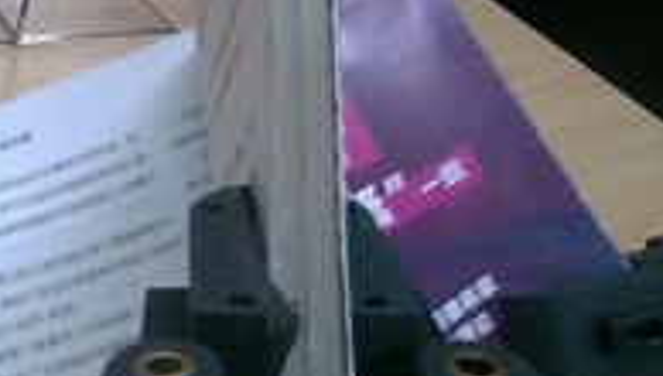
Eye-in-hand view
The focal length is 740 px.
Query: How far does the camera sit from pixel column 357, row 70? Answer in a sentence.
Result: The estimated depth of pixel column 357, row 70 from the camera is 0.212 m.
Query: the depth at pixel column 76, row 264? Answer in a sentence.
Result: The distance from the camera to pixel column 76, row 264 is 0.190 m.
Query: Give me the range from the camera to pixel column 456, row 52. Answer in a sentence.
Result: From where the picture was taken, pixel column 456, row 52 is about 0.220 m away.
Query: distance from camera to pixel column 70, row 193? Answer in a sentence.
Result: From where the picture was taken, pixel column 70, row 193 is about 0.202 m away.
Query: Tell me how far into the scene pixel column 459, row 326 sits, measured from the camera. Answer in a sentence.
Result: From the lens, pixel column 459, row 326 is about 0.186 m away.
